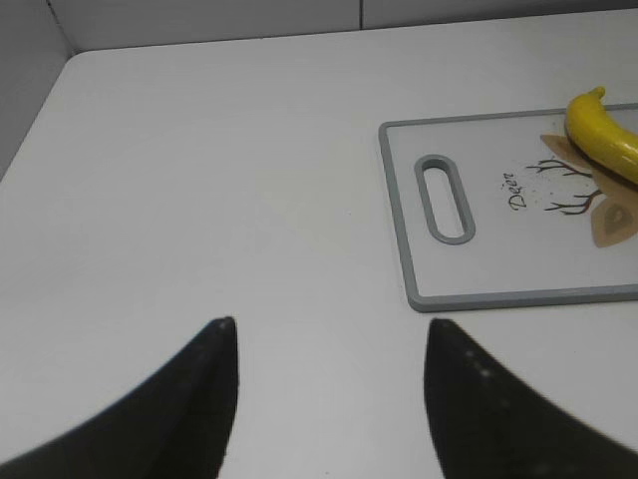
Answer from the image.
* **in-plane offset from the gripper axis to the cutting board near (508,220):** right: 159 millimeters and down: 74 millimeters
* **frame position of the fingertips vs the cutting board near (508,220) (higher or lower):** lower
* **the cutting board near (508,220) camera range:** 428 millimeters
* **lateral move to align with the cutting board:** right: 159 millimeters
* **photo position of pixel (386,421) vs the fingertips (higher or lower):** lower
